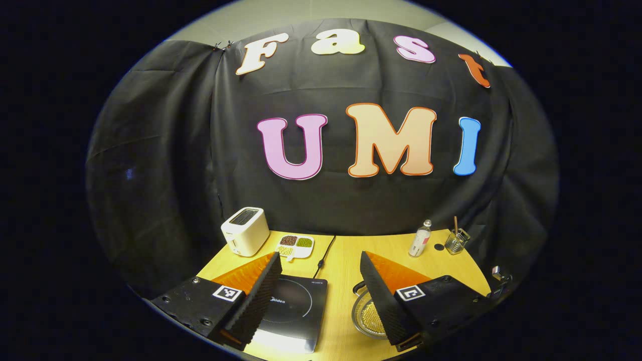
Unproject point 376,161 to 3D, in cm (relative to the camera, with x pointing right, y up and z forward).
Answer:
(21.4, 10.0, 58.7)

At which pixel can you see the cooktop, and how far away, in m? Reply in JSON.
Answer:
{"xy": [296, 303], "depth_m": 0.310}

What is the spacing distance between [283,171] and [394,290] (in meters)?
0.631

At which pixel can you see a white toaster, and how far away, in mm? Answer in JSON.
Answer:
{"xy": [245, 230], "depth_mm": 524}

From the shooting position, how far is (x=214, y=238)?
743mm

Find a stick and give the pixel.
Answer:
(456, 223)

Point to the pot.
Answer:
(363, 316)

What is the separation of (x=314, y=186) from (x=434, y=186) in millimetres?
537

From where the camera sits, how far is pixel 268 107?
1.915ft

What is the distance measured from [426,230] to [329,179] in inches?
17.25

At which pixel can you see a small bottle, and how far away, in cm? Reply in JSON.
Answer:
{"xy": [420, 238], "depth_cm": 46.6}

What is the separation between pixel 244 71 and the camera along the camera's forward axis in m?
0.532

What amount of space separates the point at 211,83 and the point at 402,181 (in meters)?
1.121

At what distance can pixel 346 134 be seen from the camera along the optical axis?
580 mm

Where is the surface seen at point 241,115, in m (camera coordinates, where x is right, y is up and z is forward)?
(-0.367, 0.359, 0.608)

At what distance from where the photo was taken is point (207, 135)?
658 mm

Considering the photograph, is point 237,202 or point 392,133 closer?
point 392,133

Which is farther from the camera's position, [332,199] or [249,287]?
[332,199]

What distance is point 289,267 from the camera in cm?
50.5

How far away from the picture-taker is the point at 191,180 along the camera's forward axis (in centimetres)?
60.3

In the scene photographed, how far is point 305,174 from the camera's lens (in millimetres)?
645
